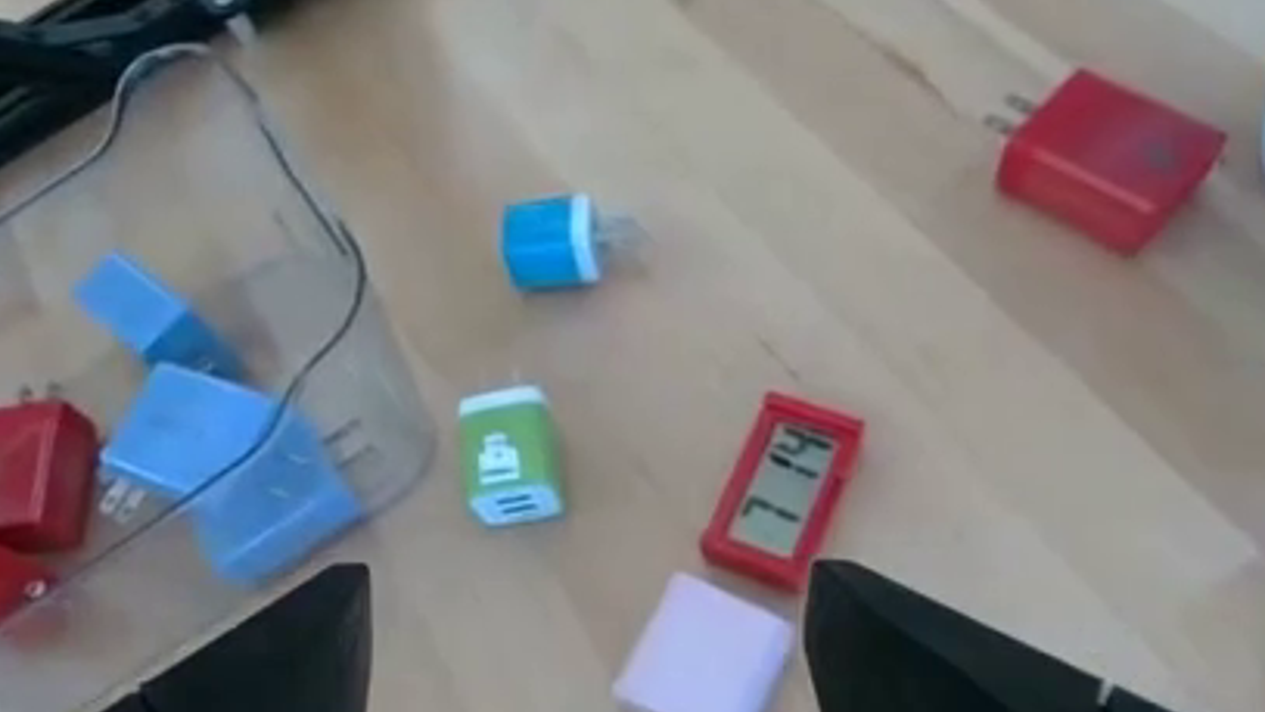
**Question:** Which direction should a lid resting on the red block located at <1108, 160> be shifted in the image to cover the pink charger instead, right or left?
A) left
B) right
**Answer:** A) left

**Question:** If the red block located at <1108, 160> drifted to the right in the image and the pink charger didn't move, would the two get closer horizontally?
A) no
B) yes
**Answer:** A) no

